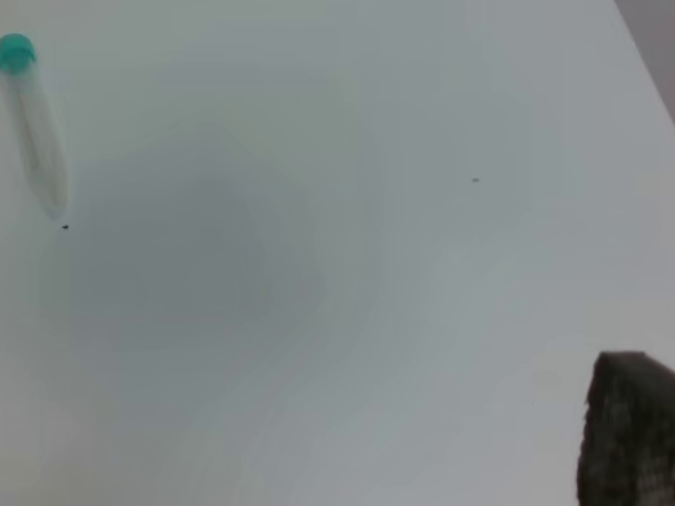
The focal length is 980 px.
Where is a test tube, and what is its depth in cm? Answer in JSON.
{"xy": [31, 127], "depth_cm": 45.6}
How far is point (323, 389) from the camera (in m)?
0.37
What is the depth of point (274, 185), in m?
0.43
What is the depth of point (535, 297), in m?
0.39
